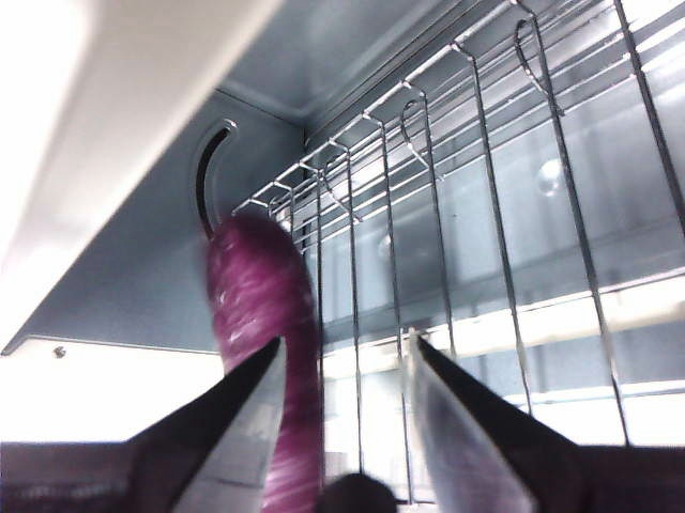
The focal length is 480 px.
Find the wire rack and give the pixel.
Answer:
(481, 214)

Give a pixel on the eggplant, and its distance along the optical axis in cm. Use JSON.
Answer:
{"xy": [254, 311], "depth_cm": 19.9}

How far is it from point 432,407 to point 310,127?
252 millimetres

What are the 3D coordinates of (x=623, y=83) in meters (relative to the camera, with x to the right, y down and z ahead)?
(0.103, -0.065, 0.183)

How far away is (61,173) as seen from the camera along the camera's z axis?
0.102m

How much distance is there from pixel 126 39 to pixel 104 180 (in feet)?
0.151

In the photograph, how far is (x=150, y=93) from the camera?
8.3cm

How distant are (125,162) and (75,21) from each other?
0.039 meters

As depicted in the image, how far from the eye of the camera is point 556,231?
0.190 meters

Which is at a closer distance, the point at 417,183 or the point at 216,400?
the point at 216,400

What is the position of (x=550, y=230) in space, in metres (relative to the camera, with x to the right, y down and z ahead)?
(0.079, -0.010, 0.192)

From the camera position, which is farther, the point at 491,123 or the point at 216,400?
the point at 491,123

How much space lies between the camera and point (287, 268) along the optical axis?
8.19 inches

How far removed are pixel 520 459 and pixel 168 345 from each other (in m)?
0.224

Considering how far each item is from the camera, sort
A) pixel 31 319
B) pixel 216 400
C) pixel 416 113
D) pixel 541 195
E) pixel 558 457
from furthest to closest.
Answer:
1. pixel 416 113
2. pixel 31 319
3. pixel 541 195
4. pixel 216 400
5. pixel 558 457

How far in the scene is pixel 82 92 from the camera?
8.0cm

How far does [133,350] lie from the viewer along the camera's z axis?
24.7 cm

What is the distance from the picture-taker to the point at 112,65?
0.245 feet

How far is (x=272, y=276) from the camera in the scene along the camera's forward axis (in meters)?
0.204
